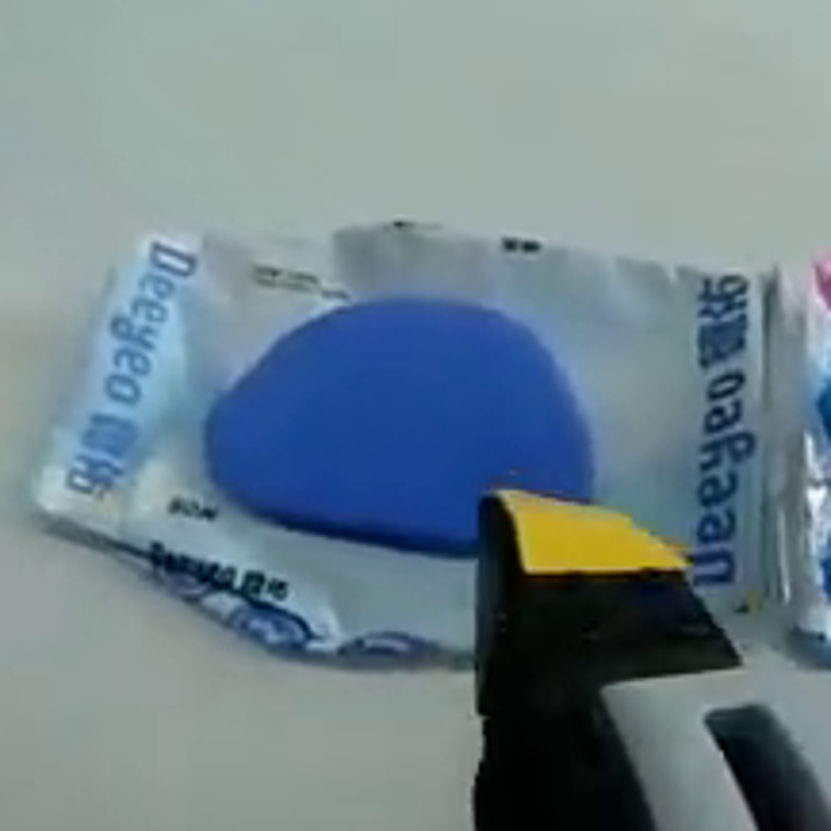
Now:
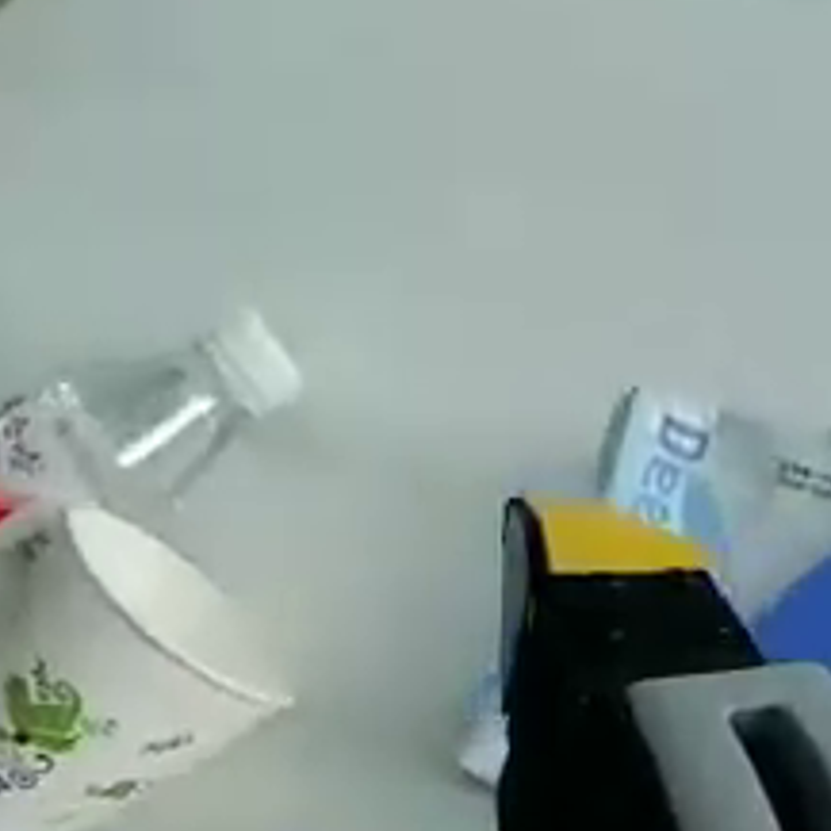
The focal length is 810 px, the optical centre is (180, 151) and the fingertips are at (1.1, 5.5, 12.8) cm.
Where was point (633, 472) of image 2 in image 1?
[130, 282]
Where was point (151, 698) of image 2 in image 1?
out of view
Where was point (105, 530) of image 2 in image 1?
out of view
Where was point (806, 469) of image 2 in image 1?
[276, 270]
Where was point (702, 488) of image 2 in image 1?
[195, 296]
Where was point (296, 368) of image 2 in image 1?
out of view
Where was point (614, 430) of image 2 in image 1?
[118, 257]
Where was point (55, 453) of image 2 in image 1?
out of view
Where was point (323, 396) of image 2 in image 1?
out of view
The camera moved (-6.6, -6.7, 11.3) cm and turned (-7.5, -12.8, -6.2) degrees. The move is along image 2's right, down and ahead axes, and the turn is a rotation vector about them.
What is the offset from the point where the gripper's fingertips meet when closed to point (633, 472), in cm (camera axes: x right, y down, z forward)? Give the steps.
In image 1: (130, 282)
Lens distortion: too large to triangulate
Depth ≈ 15.8 cm
Right of the camera ≈ 10.7 cm
Down from the camera ≈ 7.6 cm
Offset = (right, down, depth) - fingertips = (10.7, 7.6, 15.8) - (1.1, 5.5, 12.8) = (9.6, 2.1, 3.0) cm
Between the fingers? no
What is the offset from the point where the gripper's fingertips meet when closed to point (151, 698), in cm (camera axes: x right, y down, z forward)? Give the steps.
In image 1: out of view, so can't triangulate
Depth ≈ 15.3 cm
Right of the camera ≈ -0.7 cm
Down from the camera ≈ 12.4 cm
Offset = (right, down, depth) - fingertips = (-0.7, 12.4, 15.3) - (1.1, 5.5, 12.8) = (-1.8, 6.9, 2.5) cm
Between the fingers? no
